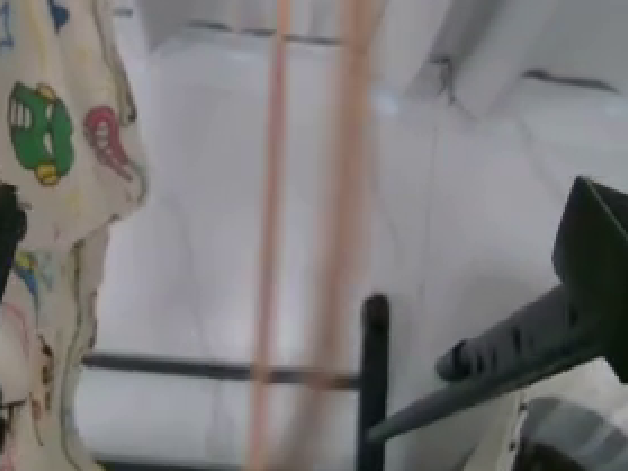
Could you estimate how far the spot at pixel 615,422 is from the camera? Answer in inches. Number only. -> 30.8
Distance of the spot at pixel 464,305 from the lens? Answer in inches. Number only. -> 44.7
Can you tell how far the spot at pixel 446,140 is from the camera? Answer in inches. Number only. -> 48.1
distance from camera to the spot at pixel 158,73? Answer in inches. Number only. -> 47.3
How far does the spot at pixel 332,433 lie from the point of view of this shot? Answer in inches. Number only. -> 41.2
Distance from the spot at pixel 332,433 to the spot at pixel 446,140? Answer in inches. Number only. -> 20.0
